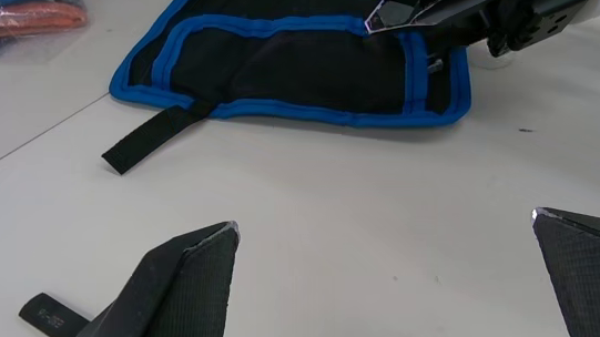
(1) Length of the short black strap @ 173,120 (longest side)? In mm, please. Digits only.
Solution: 63
